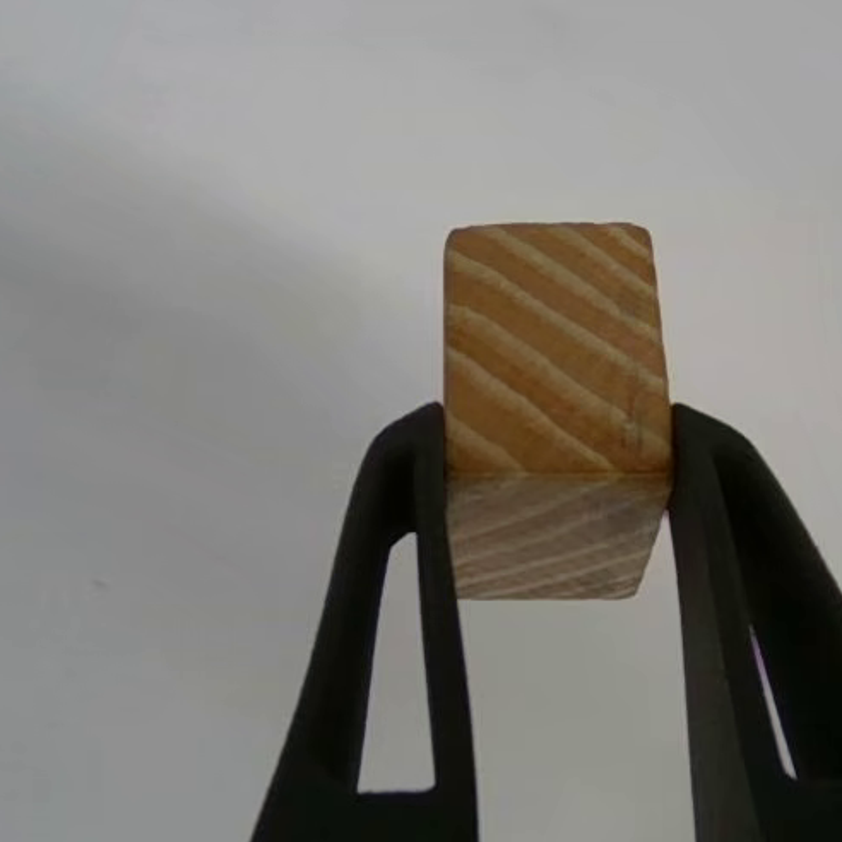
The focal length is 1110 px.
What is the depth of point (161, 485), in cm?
29.4
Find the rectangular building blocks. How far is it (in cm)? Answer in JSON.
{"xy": [555, 399], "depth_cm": 12.5}
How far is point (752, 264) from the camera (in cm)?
31.7
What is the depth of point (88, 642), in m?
0.30
